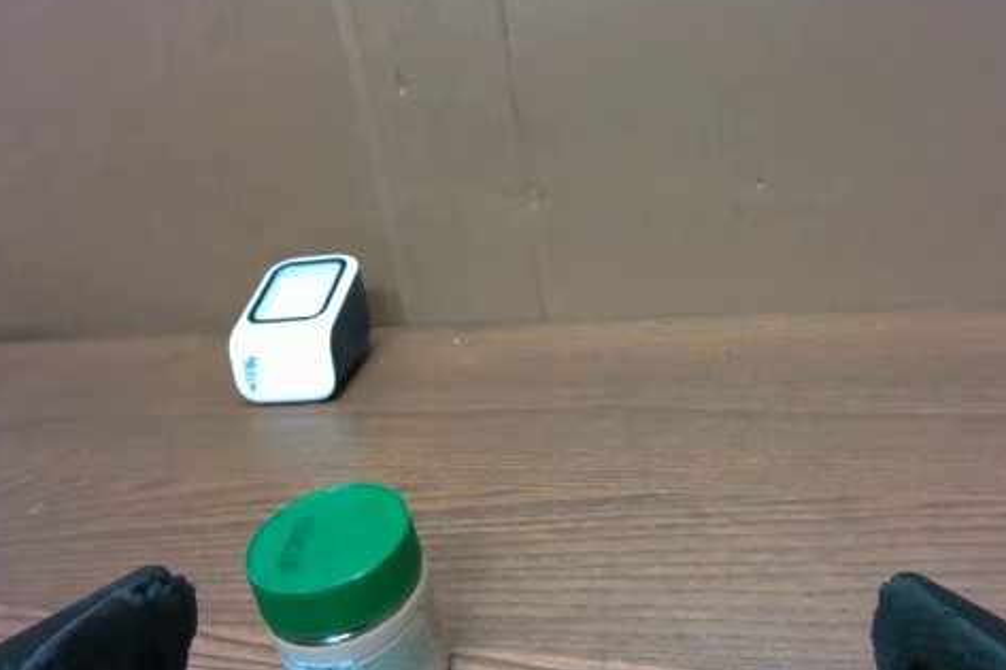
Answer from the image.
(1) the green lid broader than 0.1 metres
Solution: No.
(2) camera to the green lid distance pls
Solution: 0.263 metres.
